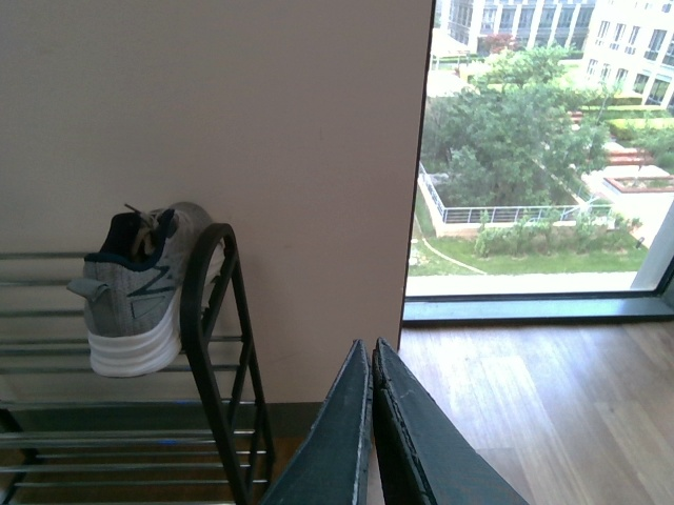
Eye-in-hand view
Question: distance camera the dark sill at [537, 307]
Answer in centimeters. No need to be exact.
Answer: 118

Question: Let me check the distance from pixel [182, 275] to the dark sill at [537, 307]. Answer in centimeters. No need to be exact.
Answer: 106

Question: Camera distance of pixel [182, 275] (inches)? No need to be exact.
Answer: 17

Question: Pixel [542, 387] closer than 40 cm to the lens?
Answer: no

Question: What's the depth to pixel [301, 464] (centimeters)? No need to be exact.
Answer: 6

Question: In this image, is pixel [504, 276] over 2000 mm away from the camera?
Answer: no

